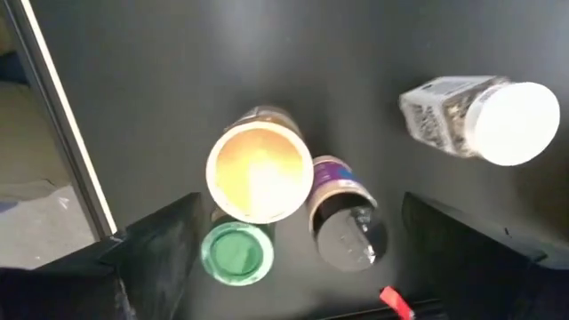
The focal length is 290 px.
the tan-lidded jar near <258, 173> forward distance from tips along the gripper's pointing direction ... 5.2cm
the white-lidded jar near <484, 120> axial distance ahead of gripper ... 5.8cm
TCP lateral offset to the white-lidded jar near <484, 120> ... Right by 10.0cm
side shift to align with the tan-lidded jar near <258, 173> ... Left by 2.4cm
